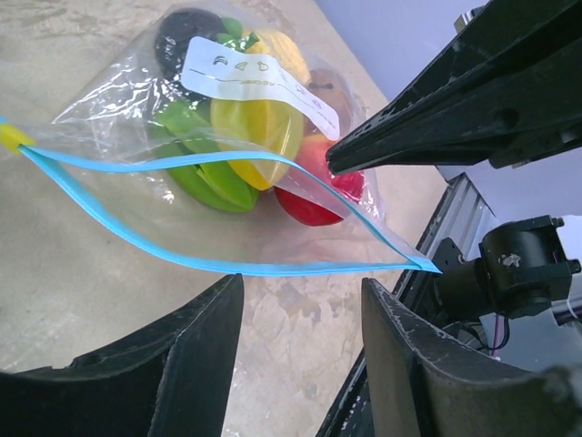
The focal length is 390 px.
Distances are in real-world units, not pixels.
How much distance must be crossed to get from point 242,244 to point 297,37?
33.4 centimetres

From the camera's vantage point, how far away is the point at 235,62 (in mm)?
273

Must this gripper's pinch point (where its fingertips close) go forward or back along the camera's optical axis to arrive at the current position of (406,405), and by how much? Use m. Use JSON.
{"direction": "back", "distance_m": 0.078}

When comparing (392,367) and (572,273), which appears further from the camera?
(572,273)

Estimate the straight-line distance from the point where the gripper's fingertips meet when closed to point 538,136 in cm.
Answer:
11.4

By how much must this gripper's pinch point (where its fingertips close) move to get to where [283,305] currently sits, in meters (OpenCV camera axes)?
(-0.010, 0.048, 0.181)

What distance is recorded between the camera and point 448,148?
18.0cm

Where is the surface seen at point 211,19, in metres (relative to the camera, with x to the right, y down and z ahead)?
(-0.058, -0.146, 0.292)

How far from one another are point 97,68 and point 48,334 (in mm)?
204

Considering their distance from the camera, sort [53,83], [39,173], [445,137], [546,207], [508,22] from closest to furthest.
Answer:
[508,22] → [445,137] → [39,173] → [53,83] → [546,207]

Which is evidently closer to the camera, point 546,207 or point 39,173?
point 39,173

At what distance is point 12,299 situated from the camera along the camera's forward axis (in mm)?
223

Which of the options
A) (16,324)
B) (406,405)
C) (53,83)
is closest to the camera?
(406,405)

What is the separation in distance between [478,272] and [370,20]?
450mm

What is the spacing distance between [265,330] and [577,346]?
656 mm

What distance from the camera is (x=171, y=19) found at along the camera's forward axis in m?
0.283

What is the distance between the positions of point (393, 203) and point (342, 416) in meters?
0.275

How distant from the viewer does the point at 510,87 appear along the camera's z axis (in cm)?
12.8

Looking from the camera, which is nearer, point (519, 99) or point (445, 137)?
point (519, 99)

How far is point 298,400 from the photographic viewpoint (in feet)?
0.986

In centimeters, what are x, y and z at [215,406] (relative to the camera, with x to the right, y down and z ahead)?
(-2.1, 5.3, 11.3)

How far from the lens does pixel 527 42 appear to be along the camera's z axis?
122 millimetres

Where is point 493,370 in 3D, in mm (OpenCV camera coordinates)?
(33, 25, 62)

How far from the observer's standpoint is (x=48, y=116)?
27.8 centimetres

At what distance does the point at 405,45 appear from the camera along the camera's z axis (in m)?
0.623

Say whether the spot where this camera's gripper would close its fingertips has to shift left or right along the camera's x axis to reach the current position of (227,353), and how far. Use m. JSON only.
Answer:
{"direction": "left", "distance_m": 0.024}

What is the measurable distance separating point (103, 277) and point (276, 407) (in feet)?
0.496
